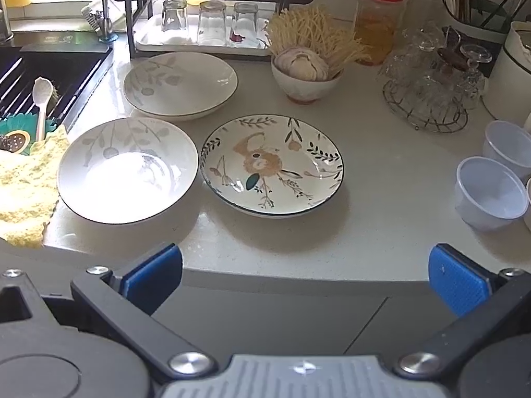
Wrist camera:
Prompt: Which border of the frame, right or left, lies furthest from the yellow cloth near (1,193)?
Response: right

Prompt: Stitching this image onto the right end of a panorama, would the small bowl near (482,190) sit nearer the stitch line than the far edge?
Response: no

